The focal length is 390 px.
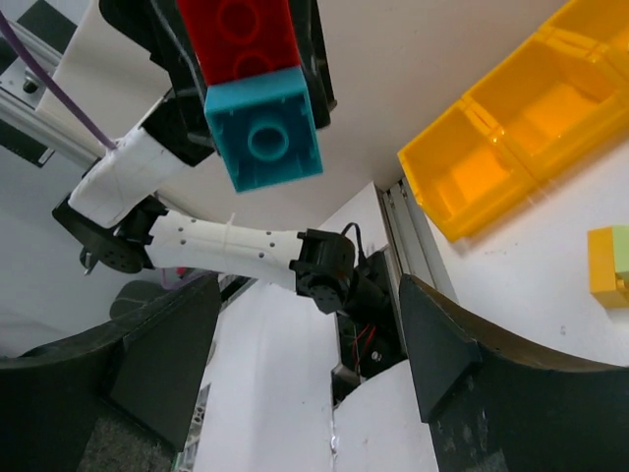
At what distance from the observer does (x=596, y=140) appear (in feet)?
1.346

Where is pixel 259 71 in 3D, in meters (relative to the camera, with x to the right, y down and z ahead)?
(-0.021, -0.053, 0.125)

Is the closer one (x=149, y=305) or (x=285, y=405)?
(x=149, y=305)

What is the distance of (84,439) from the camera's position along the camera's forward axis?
2.70 inches

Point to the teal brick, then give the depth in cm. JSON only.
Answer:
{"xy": [264, 138], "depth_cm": 12.4}

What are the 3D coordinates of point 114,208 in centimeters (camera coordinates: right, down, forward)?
(-22.9, -2.7, 42.0)

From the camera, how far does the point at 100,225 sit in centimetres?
44.0

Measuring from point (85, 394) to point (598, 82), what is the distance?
52.7 cm

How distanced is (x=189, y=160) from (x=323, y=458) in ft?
1.277

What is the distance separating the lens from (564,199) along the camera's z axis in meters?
0.421

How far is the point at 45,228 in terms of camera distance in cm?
244.6

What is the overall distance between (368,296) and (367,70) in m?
0.377

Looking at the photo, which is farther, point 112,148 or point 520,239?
point 520,239

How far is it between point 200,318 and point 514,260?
393mm

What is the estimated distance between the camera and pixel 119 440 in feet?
0.258

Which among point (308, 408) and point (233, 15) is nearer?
point (233, 15)

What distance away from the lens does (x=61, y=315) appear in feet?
7.689

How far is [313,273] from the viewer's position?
1.488ft
